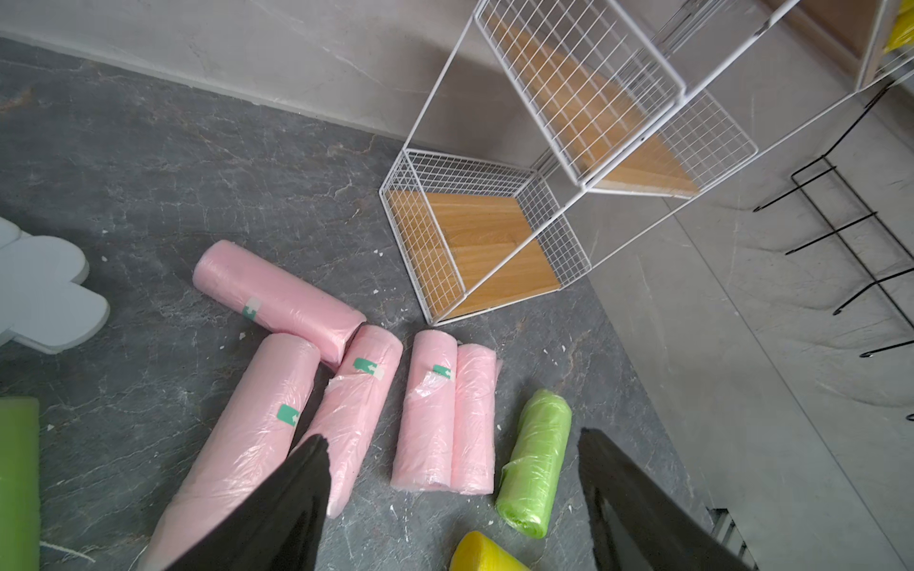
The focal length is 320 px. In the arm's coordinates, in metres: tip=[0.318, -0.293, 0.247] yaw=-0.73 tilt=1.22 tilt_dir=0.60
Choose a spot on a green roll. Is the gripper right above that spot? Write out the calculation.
Green roll: pixel (525, 500)
Where the gripper would land: (296, 510)
Gap right in the picture ≈ 0.196 m
Gap up in the picture ≈ 0.012 m
Picture right, in the arm's axes = (cos(yaw), sin(yaw)) = (cos(-0.73), sin(-0.73)) = (0.745, -0.667)
Picture up, in the arm's axes = (-sin(yaw), cos(yaw)) = (0.667, 0.745)
Move = gap right × picture right + gap up × picture up = 0.196 × (0.745, -0.667) + 0.012 × (0.667, 0.745) = (0.154, -0.122) m
Target = tip + move = (0.318, -0.293) + (0.154, -0.122) = (0.472, -0.415) m
Length of the move = √(0.154² + (-0.122)²) = 0.196 m
Lined up (within 0.02 m)? 0.196 ≥ 0.02, so no
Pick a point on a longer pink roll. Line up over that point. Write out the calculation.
Longer pink roll: pixel (350, 409)
Where the gripper would land: (296, 510)
Gap right in the picture ≈ 0.013 m
Gap up in the picture ≈ 0.060 m
Picture right, in the arm's axes = (cos(yaw), sin(yaw)) = (cos(-0.73), sin(-0.73)) = (0.745, -0.667)
Picture up, in the arm's axes = (-sin(yaw), cos(yaw)) = (0.667, 0.745)
Move = gap right × picture right + gap up × picture up = 0.013 × (0.745, -0.667) + 0.060 × (0.667, 0.745) = (0.050, 0.036) m
Target = tip + move = (0.318, -0.293) + (0.050, 0.036) = (0.368, -0.257) m
Length of the move = √(0.050² + 0.036²) = 0.062 m
Lined up already (within 0.02 m)? 0.062 ≥ 0.02, so no
